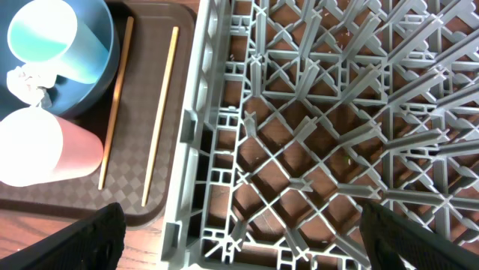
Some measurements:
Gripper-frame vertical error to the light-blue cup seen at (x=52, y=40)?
up: 5.3 centimeters
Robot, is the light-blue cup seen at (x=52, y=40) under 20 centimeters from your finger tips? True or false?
false
